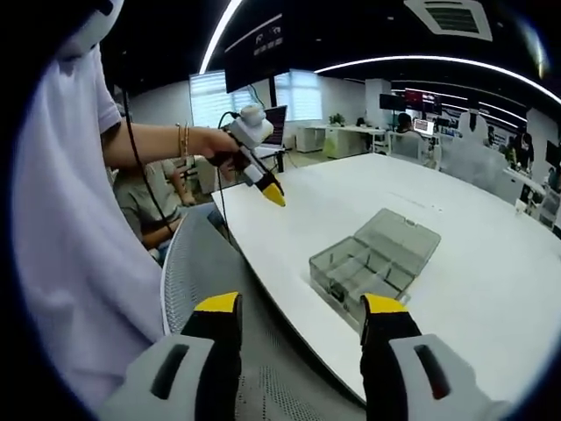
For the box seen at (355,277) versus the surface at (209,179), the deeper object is the surface at (209,179).
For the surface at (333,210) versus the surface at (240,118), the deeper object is the surface at (333,210).
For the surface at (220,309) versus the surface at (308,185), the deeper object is the surface at (308,185).
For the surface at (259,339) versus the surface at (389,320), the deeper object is the surface at (259,339).
